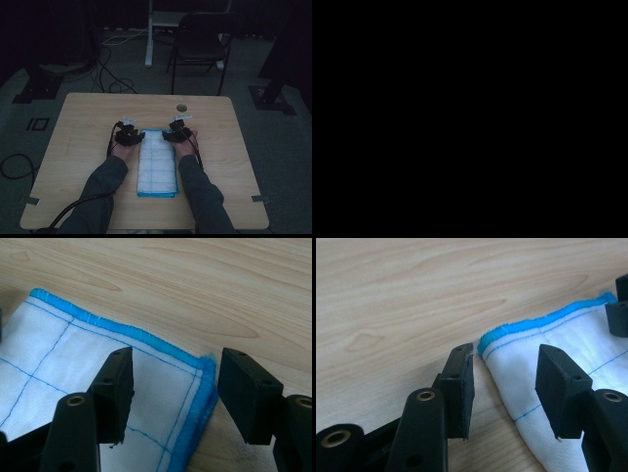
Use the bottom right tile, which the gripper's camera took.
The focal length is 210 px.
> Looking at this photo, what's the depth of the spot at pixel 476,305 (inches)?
6.2
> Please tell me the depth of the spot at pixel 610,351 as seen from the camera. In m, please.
0.136
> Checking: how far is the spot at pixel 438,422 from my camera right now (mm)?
60
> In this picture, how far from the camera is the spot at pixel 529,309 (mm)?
163
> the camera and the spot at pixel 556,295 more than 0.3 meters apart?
No.
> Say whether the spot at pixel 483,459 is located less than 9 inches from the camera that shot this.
Yes.
